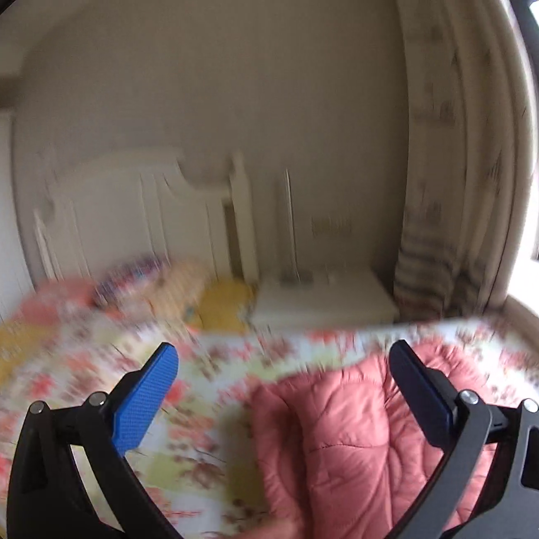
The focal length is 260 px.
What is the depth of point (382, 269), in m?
1.213
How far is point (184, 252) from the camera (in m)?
1.172
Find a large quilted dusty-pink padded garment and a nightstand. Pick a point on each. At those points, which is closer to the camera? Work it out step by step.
Large quilted dusty-pink padded garment: pixel (345, 455), depth ≈ 17.2 cm
Nightstand: pixel (343, 298), depth ≈ 95.6 cm
Depths: 17.2 < 95.6
Closer: large quilted dusty-pink padded garment
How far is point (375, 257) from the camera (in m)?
1.189
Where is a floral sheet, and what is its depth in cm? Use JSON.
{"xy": [195, 464], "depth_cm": 26.1}
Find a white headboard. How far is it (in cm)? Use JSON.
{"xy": [129, 205], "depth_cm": 109.0}
